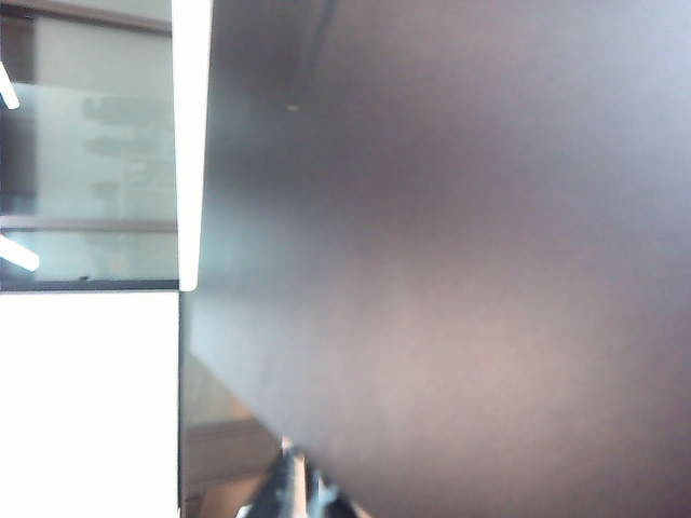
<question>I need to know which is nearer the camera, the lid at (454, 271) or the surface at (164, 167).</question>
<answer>The lid at (454, 271) is nearer.</answer>
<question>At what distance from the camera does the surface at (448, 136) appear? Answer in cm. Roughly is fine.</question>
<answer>Approximately 10 centimeters.</answer>
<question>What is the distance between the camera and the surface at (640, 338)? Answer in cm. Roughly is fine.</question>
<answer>Looks like 7 centimeters.</answer>
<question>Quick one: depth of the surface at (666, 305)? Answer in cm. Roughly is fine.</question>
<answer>I'd say 7 centimeters.</answer>
